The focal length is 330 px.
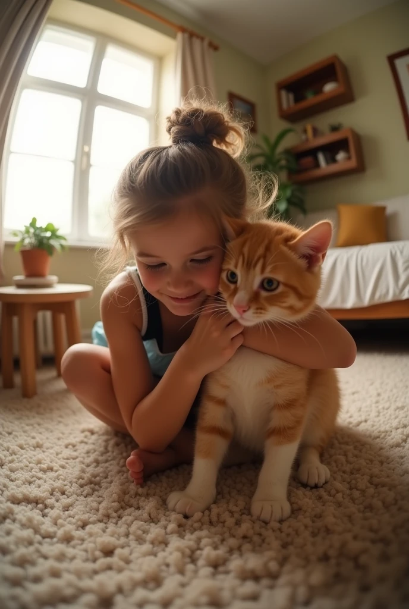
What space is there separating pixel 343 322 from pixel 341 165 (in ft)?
5.02

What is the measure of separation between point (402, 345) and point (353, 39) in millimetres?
2969

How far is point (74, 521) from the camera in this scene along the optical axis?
636mm

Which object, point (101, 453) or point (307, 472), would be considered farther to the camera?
point (101, 453)

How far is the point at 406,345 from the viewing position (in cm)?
222

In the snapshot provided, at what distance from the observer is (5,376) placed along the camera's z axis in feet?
5.49

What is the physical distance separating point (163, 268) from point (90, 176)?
243 cm

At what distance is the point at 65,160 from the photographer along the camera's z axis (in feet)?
8.96

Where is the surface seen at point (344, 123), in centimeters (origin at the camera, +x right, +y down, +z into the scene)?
(139, -180, 332)

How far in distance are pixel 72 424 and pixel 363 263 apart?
1832mm

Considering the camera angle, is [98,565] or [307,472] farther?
[307,472]

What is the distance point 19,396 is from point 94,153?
216 cm

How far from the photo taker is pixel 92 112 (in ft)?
9.10

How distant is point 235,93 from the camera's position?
3.49 m

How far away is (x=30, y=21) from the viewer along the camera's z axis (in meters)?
2.04

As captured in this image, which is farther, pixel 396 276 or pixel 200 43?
pixel 200 43

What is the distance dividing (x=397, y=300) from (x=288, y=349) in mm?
1518

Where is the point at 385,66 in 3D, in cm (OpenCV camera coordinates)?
(164, -216, 303)

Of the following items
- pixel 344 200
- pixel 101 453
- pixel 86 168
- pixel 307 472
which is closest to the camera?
pixel 307 472

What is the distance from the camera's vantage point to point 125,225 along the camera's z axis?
789mm

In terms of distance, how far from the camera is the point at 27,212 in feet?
8.64

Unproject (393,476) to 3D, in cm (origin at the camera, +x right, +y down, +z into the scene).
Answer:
(41, 37, 73)

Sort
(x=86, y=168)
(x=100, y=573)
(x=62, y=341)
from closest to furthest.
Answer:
(x=100, y=573), (x=62, y=341), (x=86, y=168)
